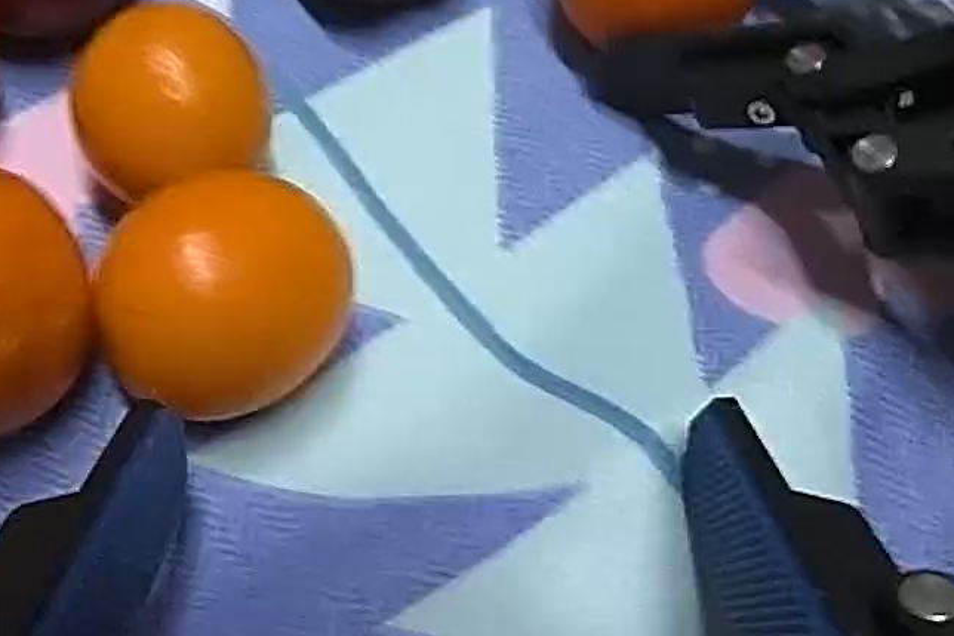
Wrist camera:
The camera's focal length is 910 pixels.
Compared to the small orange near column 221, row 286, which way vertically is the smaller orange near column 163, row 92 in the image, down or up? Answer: up
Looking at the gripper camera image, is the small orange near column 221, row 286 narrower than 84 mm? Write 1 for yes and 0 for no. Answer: 1
